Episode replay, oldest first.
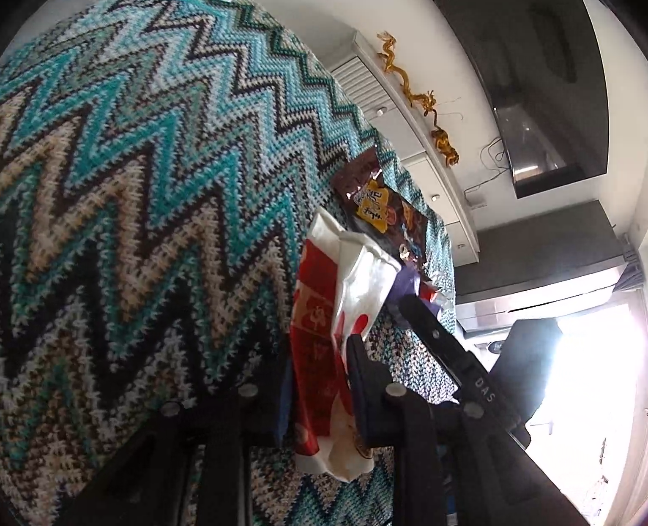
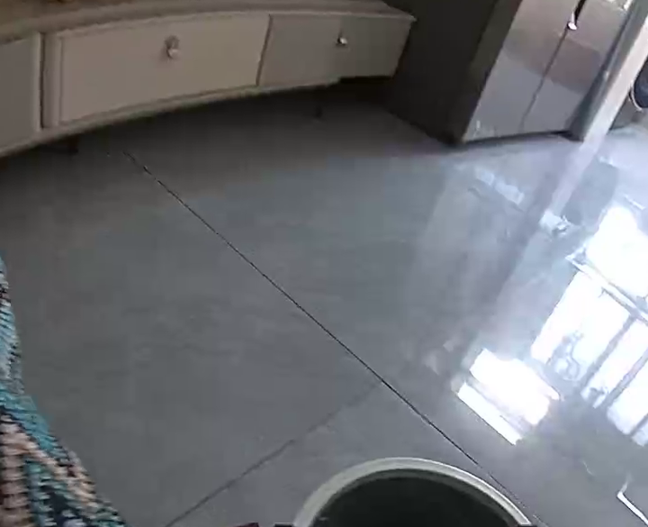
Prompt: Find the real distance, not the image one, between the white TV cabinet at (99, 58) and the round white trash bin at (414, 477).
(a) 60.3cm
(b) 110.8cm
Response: (b)

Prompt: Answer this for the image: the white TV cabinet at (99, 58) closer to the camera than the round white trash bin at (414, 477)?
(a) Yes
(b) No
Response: (b)

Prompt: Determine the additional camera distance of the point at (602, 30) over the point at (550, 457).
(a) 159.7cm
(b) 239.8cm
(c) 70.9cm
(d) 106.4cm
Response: (d)

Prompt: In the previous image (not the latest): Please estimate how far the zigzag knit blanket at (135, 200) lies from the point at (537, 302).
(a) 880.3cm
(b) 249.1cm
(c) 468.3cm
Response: (b)

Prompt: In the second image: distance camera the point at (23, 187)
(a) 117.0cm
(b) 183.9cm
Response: (a)

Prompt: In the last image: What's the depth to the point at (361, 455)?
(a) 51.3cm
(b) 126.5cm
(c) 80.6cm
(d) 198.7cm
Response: (c)

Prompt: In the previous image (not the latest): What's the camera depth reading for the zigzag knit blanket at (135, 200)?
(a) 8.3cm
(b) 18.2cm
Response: (a)

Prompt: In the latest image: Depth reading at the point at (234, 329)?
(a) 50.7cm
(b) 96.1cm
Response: (b)

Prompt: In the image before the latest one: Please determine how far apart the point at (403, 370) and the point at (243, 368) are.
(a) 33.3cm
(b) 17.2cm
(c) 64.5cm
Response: (b)

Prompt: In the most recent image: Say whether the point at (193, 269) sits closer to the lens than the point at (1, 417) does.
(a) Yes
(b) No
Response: (b)

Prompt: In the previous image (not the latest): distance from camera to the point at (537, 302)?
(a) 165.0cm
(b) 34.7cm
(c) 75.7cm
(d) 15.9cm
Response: (a)

